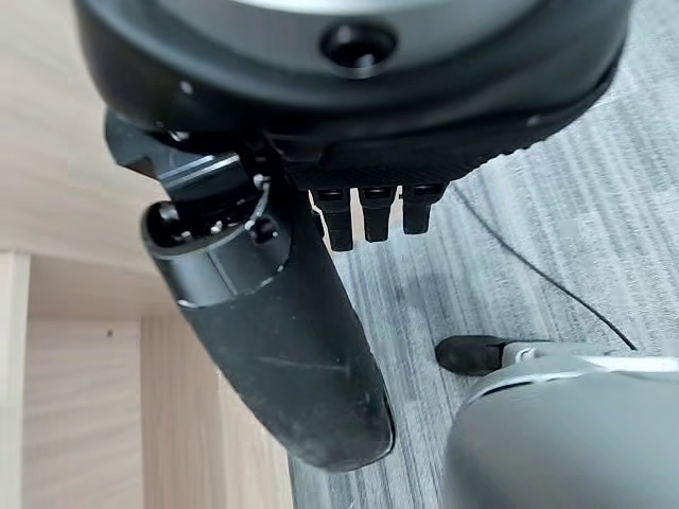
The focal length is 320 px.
Please tell me the depth of the spot at pixel column 575, row 227 as seen from the camera. Tell me briefly.

Roughly 535 millimetres from the viewpoint.

Based on this photo, what's the distance between the spot at pixel column 575, row 227 and the spot at pixel column 628, row 463? Tell me briefly.

Roughly 531 millimetres.

Range to the spot at pixel column 628, row 463? Tell me briefly.

Estimated at 111 millimetres.

